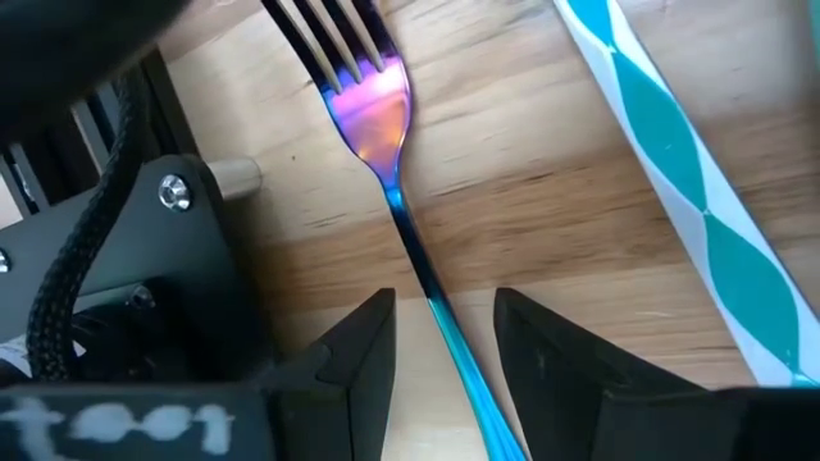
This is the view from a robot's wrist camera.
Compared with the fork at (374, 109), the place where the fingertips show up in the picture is lower.
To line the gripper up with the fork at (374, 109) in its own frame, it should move 2.0 cm left and 4.9 cm up.
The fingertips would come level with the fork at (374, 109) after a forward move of 1.1 cm.
